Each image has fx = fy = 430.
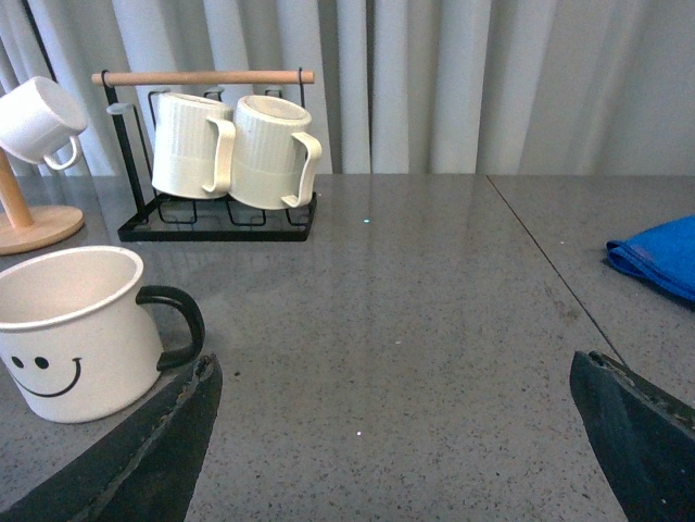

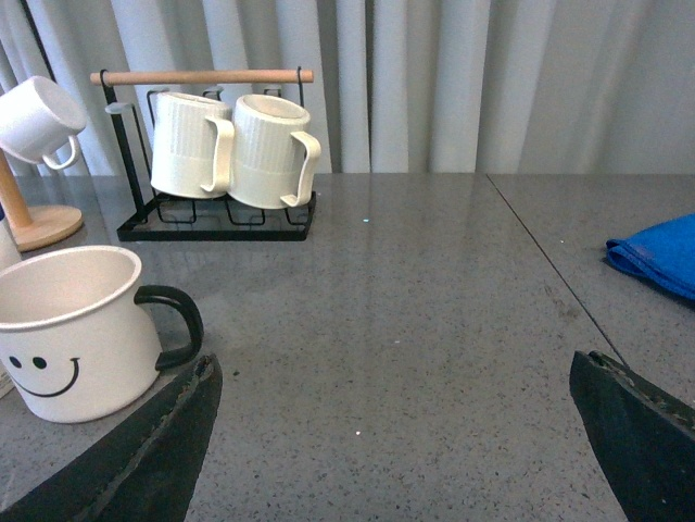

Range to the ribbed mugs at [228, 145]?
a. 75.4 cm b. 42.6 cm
b
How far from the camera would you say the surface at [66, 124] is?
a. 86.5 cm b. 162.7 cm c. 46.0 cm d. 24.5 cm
c
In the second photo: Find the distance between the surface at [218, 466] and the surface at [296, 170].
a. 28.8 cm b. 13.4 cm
a
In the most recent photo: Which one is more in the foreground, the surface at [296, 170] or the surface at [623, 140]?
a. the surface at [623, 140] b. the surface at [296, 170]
b
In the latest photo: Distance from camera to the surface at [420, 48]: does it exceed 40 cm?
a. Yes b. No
a
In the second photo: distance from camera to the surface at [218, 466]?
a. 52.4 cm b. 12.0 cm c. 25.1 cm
c
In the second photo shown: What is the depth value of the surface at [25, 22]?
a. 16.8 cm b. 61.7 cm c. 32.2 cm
b
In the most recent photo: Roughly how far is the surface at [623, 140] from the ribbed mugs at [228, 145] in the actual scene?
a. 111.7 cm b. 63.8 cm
b
